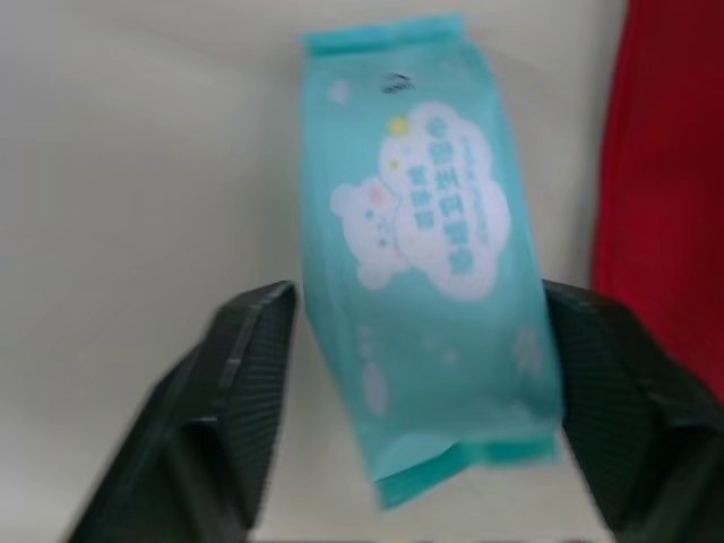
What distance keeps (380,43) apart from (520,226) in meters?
0.05

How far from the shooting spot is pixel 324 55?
0.337ft

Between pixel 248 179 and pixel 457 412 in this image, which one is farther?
pixel 248 179

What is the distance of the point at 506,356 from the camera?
80 mm

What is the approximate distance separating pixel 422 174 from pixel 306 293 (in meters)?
0.03

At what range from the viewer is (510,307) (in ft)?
0.27

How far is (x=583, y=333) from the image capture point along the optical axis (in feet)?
0.25

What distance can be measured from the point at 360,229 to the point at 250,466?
0.05 metres

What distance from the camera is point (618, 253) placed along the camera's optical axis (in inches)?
4.17

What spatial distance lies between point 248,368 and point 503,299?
0.05 m

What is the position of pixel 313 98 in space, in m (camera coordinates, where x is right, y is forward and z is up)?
(-0.011, 0.096, 0.038)

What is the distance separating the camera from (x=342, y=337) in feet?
0.28

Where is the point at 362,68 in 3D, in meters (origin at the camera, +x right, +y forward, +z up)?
(0.000, 0.098, 0.046)

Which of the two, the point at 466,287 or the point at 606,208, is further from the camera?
the point at 606,208

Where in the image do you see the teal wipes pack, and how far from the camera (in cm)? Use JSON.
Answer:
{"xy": [430, 341], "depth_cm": 8.1}

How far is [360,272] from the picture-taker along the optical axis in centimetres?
8.4

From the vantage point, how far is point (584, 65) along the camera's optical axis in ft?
0.36
